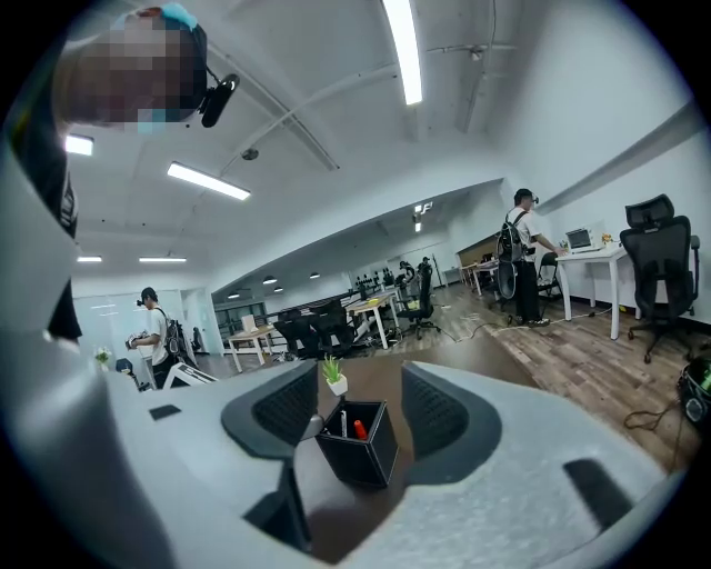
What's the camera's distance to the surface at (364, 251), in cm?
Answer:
It's about 475.0 cm away.
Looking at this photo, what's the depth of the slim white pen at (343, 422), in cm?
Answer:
Roughly 23.7 cm from the viewpoint.
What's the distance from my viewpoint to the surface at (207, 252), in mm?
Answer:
Approximately 4363 mm.
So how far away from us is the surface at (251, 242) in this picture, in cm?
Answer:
Approximately 371.5 cm.
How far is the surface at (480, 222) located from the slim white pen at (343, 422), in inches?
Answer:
About 193.1 in.
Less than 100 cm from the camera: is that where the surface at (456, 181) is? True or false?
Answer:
false
